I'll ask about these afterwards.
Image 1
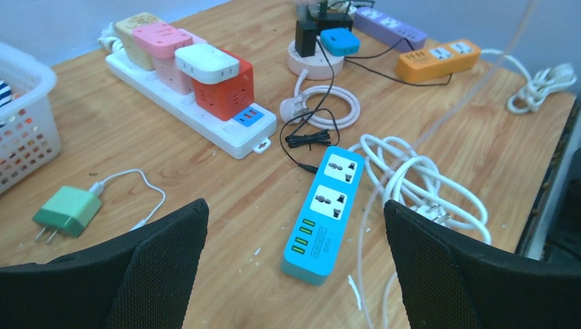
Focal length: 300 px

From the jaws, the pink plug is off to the left as seen in the photo.
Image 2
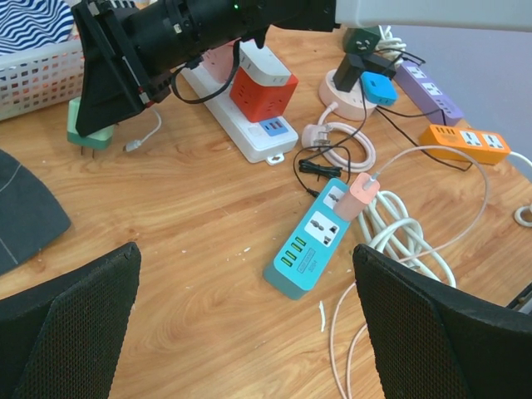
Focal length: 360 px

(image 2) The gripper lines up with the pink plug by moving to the right.
